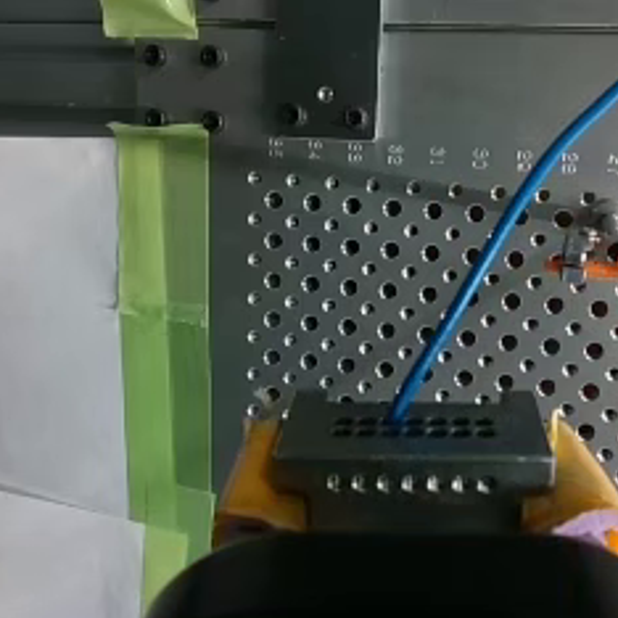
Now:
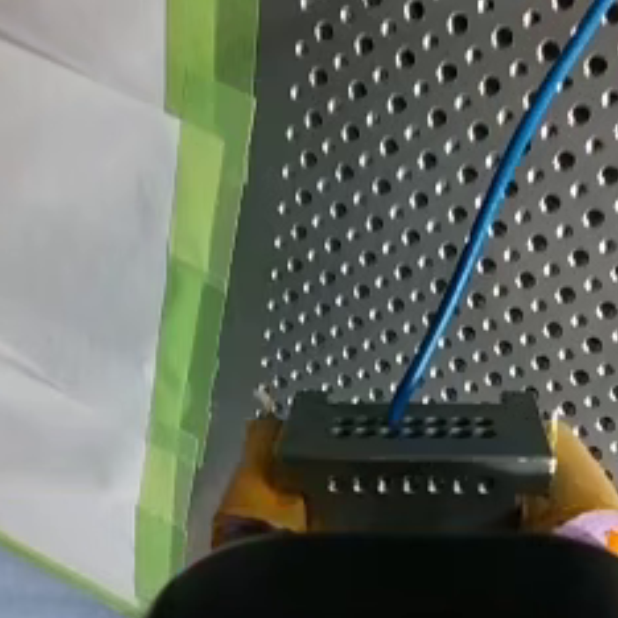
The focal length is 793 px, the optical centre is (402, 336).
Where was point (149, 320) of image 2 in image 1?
out of view
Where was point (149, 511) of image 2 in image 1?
out of view
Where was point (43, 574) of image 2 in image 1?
out of view
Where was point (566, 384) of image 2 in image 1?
out of view
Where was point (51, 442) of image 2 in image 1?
out of view
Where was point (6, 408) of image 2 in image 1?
out of view
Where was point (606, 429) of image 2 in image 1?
out of view
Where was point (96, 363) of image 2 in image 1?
out of view
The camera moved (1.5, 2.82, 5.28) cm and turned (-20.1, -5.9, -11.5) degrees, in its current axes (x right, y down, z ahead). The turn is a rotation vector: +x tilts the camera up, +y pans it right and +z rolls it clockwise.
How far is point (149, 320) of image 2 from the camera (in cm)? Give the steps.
In image 1: out of view, so can't triangulate
Estimated depth: about 49.3 cm
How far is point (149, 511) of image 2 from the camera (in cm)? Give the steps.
In image 1: out of view, so can't triangulate
Estimated depth: about 58.6 cm
